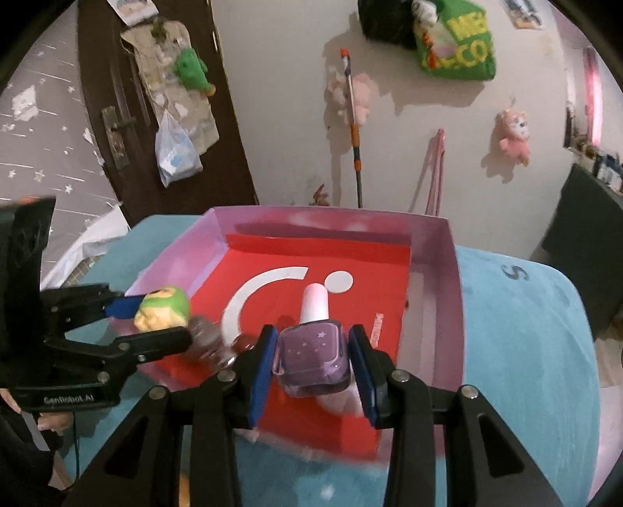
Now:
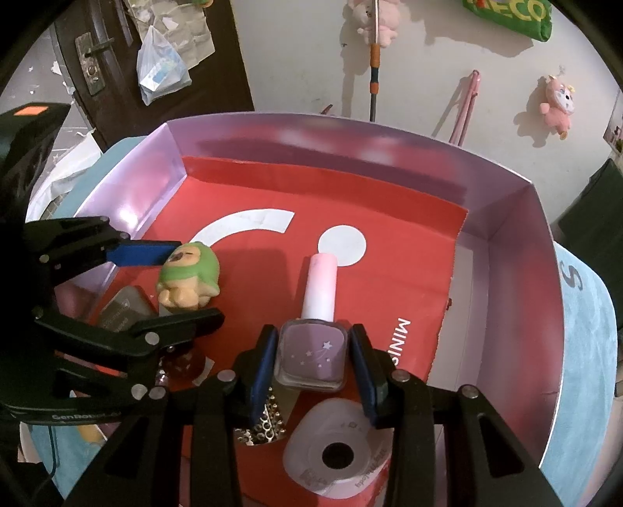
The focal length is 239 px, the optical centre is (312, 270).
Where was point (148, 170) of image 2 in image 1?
[198, 244]
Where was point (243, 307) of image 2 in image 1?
[282, 322]
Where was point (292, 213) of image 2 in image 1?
[307, 268]
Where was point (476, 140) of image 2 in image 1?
[452, 193]
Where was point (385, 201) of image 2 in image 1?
[362, 253]
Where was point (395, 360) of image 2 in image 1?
[378, 338]
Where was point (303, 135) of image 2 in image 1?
[309, 219]
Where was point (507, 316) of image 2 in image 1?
[445, 300]
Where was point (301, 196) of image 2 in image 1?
[311, 256]
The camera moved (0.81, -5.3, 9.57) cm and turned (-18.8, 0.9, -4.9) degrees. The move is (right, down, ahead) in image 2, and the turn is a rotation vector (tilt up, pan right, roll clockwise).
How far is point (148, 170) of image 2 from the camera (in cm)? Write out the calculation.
In image 1: (198, 244)
Lens distortion: too large to triangulate
Estimated depth ≈ 17.8 cm
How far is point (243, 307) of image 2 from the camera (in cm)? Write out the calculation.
In image 1: (282, 322)
Lens distortion: small
Corrected for the turn = (282, 322) rotated by (18.8, -0.9, 4.9) degrees = (278, 240)
Shift in y = 240 - 307 = -67 px
Pixels from centre = 240 - 270 = -30 px
Depth = (focal length · move down - pixels from centre · move ahead) / shift = (239 · (-5.3) - (-30) · 9.57) / (-67) = (-1266.7 - (-287.1)) / (-67) = -979.6 / (-67) = 14.6 cm
